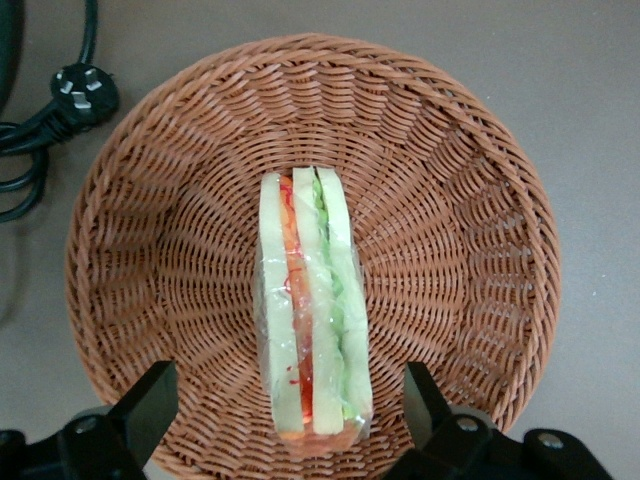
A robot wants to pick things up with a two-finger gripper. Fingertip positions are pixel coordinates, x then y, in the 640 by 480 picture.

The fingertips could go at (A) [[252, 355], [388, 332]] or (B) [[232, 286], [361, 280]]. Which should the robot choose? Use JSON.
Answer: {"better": "A", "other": "slips"}

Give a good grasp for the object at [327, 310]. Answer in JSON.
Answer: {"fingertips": [[259, 349], [381, 336]]}

